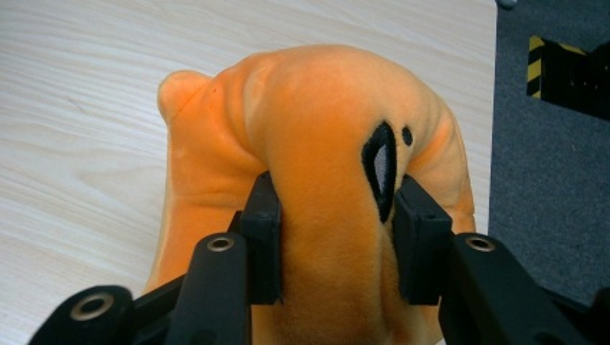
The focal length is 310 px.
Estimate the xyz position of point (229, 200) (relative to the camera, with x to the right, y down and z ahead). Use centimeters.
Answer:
(-2.7, 1.0, 11.4)

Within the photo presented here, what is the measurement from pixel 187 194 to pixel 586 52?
1.787 metres

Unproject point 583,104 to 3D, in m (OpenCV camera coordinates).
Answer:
(1.059, -0.258, 1.179)

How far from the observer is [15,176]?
0.225 meters

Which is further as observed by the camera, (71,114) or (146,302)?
(71,114)

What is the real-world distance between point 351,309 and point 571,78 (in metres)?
1.611

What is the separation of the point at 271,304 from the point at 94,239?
19.0 centimetres

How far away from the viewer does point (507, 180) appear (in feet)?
3.292

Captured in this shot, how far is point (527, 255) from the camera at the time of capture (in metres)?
0.903

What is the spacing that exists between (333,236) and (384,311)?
0.026 meters

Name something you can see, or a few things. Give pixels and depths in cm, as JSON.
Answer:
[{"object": "tabletop", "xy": [87, 108], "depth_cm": 25.4}, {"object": "plush toy", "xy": [317, 144], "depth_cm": 8.1}]

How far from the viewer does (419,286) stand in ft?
0.250

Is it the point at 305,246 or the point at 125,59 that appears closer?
the point at 305,246

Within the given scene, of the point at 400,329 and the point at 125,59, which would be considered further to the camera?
the point at 125,59

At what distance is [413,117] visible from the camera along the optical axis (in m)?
0.094

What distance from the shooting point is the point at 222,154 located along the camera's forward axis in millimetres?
110

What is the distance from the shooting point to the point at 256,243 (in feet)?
0.244

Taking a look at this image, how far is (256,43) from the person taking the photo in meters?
0.301
